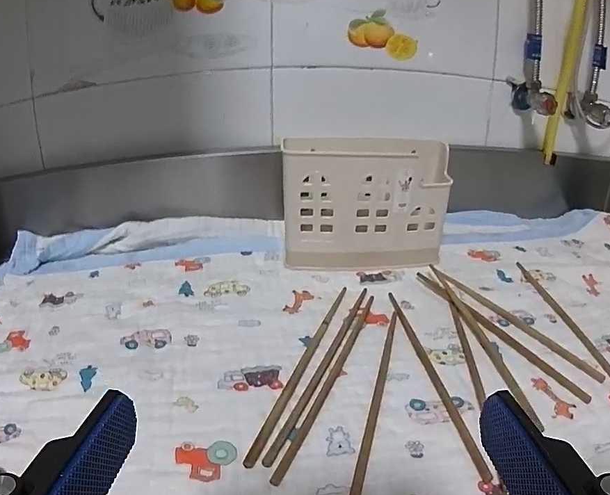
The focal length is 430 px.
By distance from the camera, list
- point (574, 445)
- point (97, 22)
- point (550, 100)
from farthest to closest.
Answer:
1. point (550, 100)
2. point (97, 22)
3. point (574, 445)

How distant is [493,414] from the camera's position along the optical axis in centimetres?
10.1

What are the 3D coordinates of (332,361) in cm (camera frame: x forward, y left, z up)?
(36.8, -2.4, -10.0)

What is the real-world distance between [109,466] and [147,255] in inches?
18.51

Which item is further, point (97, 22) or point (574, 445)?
point (97, 22)

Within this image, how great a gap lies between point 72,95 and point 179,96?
15.0 cm

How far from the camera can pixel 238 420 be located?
306mm

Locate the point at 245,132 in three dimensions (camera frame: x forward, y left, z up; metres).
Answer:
(0.560, 0.079, 0.155)

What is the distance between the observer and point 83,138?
1.703ft

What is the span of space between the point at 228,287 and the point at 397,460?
26.9 cm

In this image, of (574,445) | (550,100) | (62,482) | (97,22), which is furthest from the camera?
(550,100)

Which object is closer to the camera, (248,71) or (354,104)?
(248,71)

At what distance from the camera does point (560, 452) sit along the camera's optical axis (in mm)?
72

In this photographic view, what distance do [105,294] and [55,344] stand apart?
0.304 feet

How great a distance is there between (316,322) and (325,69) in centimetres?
33.5

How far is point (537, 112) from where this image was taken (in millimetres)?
550

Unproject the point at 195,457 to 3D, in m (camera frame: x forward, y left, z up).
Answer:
(0.272, 0.079, -0.149)

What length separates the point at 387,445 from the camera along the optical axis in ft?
0.936

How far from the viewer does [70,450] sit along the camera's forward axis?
7.5 cm

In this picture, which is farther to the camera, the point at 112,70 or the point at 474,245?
the point at 474,245

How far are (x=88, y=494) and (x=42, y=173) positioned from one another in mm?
561

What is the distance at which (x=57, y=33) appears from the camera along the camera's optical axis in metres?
0.443

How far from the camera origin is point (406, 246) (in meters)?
0.500
